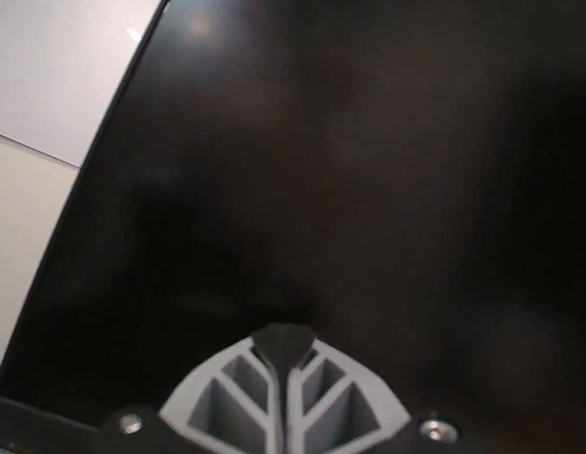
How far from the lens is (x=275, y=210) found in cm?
14.1

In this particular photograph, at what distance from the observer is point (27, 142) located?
59.61 inches

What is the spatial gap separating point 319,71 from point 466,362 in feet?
0.376

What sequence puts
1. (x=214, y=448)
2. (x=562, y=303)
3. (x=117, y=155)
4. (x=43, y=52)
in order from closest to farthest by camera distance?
(x=214, y=448), (x=117, y=155), (x=562, y=303), (x=43, y=52)

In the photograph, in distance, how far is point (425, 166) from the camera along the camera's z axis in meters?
0.146

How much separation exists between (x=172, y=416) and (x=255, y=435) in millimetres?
17

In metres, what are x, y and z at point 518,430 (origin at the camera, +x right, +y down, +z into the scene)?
(0.088, 0.079, 0.158)

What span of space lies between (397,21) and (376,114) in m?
0.033

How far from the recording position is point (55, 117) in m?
1.620

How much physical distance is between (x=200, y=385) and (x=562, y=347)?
14.1 centimetres

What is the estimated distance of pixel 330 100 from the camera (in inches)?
5.54

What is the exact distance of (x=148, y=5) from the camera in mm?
2020

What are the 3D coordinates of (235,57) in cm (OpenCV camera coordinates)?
(-1.8, -5.5, 13.7)

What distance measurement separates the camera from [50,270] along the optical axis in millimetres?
135

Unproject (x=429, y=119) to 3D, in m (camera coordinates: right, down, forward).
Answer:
(0.047, -0.036, 0.145)

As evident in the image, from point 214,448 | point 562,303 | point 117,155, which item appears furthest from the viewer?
point 562,303

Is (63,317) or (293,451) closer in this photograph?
(293,451)

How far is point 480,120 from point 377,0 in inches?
2.14

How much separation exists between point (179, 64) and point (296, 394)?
0.347ft

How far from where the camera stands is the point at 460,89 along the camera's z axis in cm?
14.6

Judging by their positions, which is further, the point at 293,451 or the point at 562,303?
the point at 562,303

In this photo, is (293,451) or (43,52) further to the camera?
(43,52)

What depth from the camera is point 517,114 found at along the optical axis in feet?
0.489
